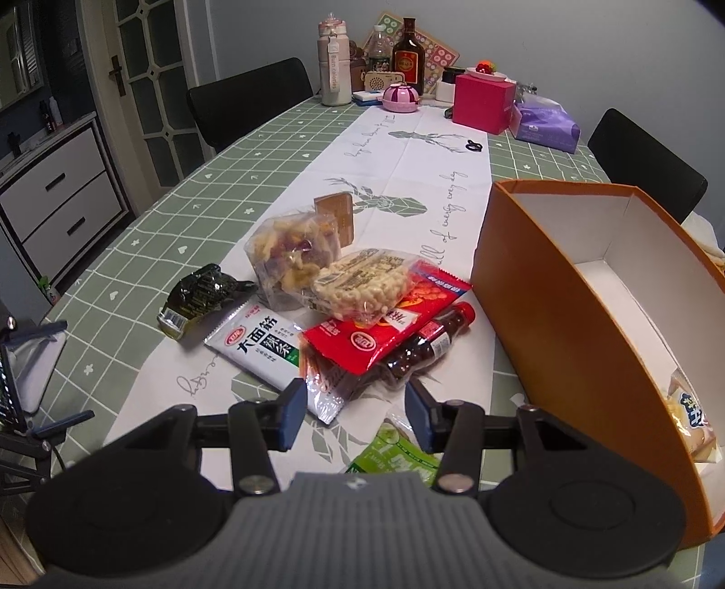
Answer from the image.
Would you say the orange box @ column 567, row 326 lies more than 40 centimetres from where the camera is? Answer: No.
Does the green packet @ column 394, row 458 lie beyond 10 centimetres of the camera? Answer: Yes.
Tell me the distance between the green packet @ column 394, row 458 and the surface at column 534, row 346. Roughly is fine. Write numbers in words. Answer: Thirteen centimetres.
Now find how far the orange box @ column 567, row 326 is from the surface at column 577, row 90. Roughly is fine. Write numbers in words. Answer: Ninety-nine centimetres.
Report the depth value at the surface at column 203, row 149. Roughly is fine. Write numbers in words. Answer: One hundred thirty-nine centimetres.
